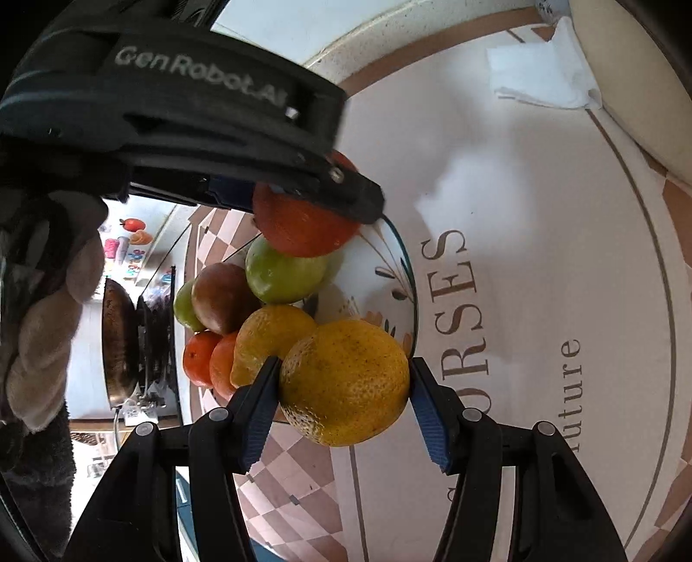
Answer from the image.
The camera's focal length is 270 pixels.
Question: What's the camera's distance to pixel <476, 94>? Roughly is fine. Use a full sentence.
Answer: The picture puts pixel <476, 94> at a depth of 14 cm.

Question: Pixel <480, 283> and pixel <391, 123>: which is further from the camera? Use a full sentence.
Answer: Of pixel <480, 283> and pixel <391, 123>, the one farther from the camera is pixel <391, 123>.

Question: checking depth order, pixel <309, 167> or pixel <242, 226> nearer the camera? Use a full sentence.
Answer: Between pixel <242, 226> and pixel <309, 167>, the nearer to the camera turns out to be pixel <309, 167>.

Question: Estimate the distance that separates pixel <539, 287> and pixel <391, 123>. Roughly is fine. Use a full sentence.
Answer: The direct distance between pixel <539, 287> and pixel <391, 123> works out to 17 cm.

